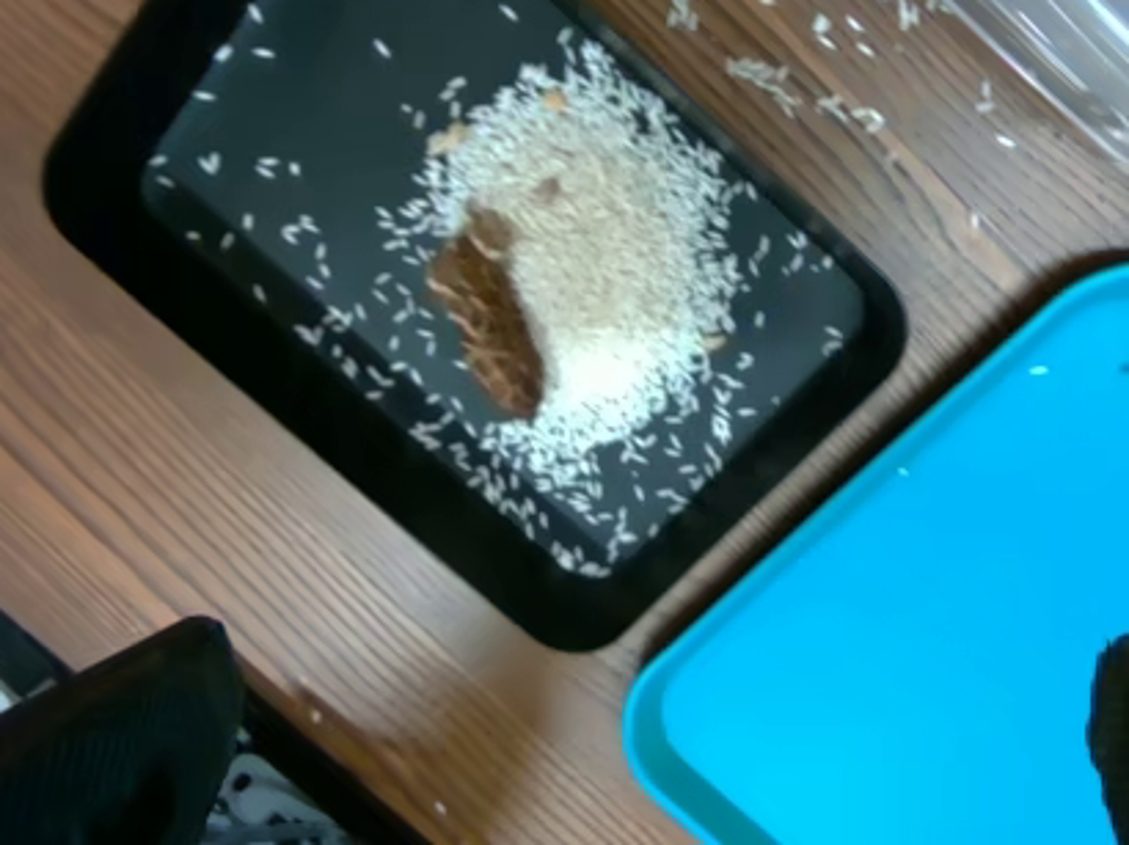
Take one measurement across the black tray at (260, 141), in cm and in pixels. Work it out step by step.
True span ≈ 19.0 cm
Edges: (288, 423), (626, 47)
Span in the image = sqrt((626 - 288)^2 + (423 - 47)^2) = 506 px
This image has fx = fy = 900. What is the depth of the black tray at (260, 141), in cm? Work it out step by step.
Distance = focal length * true span / span in the image = 900 * 19.0 / 506 = 33.8 cm
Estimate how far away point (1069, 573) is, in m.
0.346
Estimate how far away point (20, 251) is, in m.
0.360
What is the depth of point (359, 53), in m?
0.326
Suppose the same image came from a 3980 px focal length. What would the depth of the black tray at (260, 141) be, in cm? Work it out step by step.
Distance = focal length * true span / span in the image = 3980 * 19.0 / 506 = 149.4 cm
